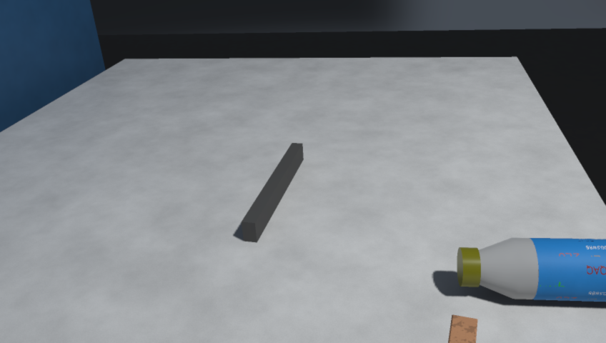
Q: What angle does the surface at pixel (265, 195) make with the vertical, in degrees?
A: 89 deg
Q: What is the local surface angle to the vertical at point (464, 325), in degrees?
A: 90 deg
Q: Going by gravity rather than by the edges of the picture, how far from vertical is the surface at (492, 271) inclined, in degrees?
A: 25 deg
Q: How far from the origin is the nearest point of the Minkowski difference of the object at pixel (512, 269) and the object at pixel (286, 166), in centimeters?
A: 18.0 cm
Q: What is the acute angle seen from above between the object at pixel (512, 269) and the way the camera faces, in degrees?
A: 82 deg
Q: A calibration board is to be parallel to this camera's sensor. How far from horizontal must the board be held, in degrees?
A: 63 deg
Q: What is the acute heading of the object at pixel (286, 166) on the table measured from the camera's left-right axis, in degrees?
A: 76 deg
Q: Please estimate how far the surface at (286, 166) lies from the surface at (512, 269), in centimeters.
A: 27.5 cm
